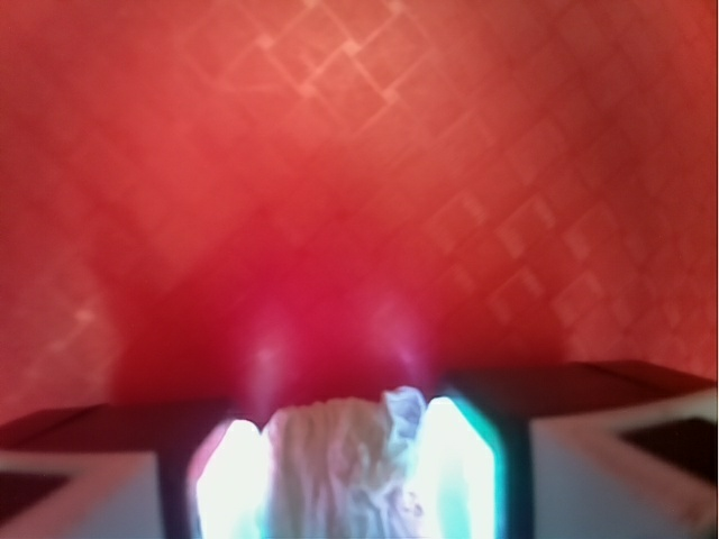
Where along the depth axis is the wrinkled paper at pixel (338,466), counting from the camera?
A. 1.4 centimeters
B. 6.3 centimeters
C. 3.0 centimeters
B
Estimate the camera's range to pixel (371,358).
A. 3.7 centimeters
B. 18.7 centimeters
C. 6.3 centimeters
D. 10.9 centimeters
C
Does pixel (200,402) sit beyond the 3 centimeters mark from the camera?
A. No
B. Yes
B
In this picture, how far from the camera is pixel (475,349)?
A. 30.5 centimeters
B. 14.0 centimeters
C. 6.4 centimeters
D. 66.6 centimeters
C
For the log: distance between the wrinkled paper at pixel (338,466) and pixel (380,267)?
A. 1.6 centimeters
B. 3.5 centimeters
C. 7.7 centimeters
B
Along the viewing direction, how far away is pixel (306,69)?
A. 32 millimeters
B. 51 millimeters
B
